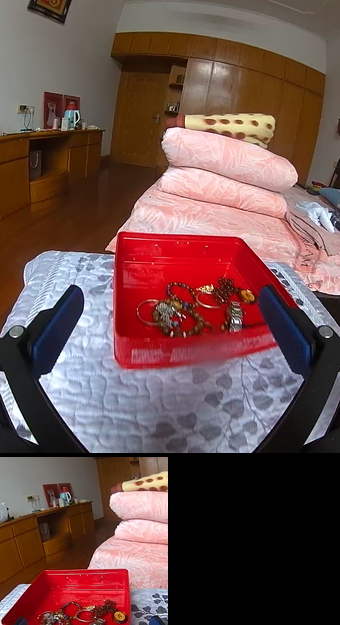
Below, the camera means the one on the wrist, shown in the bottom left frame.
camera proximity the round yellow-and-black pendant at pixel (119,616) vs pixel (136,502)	round yellow-and-black pendant at pixel (119,616)
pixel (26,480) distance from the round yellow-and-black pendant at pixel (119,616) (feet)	8.3
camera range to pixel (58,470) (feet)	9.3
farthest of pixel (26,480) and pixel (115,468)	pixel (115,468)
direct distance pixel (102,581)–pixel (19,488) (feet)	7.4
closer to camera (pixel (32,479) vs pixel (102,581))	pixel (102,581)
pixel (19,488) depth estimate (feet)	7.0
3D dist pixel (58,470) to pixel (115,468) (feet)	5.6
